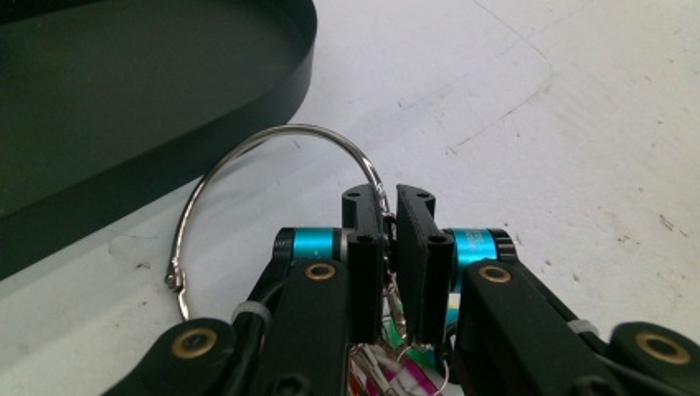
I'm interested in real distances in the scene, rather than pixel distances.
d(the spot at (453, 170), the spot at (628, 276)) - 98 millimetres
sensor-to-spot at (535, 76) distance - 239 millimetres
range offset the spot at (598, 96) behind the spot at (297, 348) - 188 millimetres
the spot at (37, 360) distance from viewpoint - 117 millimetres
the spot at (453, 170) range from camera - 186 millimetres
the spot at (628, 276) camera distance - 172 millimetres
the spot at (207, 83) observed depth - 185 millimetres
